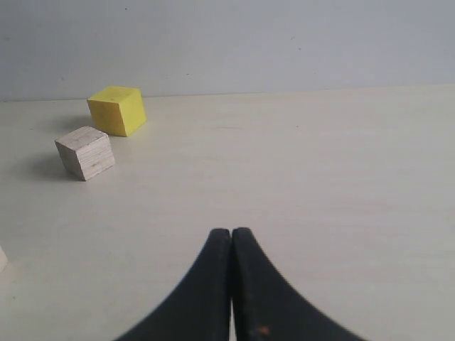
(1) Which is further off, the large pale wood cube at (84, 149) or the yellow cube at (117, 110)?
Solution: the yellow cube
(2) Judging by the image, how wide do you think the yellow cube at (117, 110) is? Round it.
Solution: 8 cm
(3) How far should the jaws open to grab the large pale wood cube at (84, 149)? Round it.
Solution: 7 cm
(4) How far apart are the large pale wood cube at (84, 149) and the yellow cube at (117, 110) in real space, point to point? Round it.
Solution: 11 cm
